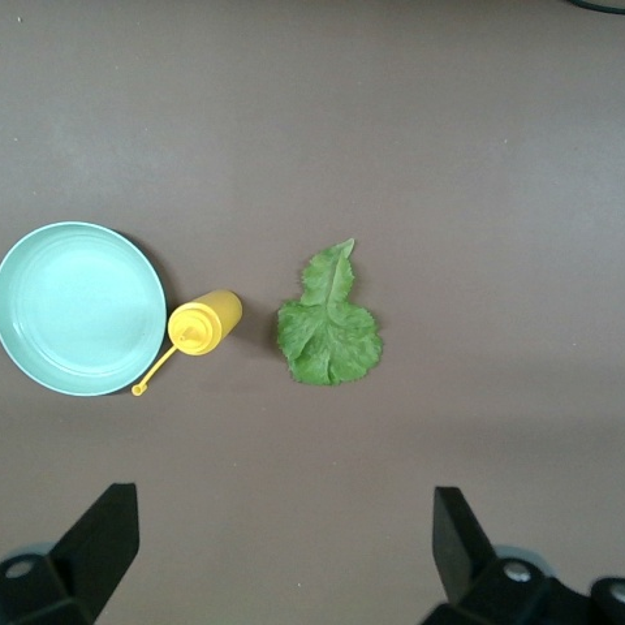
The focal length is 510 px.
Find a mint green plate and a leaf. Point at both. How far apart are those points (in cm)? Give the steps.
Mint green plate: at (78, 296), depth ~ 58.1 cm
Leaf: at (330, 344), depth ~ 57.8 cm
Gap in the image plane ~ 29.6 cm
Depth gap = 58.1 - 57.8 = 0.3 cm
Straight-line distance = sqrt(gap in the image plane**2 + depth gap**2) = sqrt(29.6**2 + 0.3**2) = 29.6 cm
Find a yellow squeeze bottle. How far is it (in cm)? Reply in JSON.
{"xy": [199, 322], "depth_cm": 43.4}
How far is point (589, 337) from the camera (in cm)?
58.2
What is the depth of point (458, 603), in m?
0.092
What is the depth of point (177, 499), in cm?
62.5
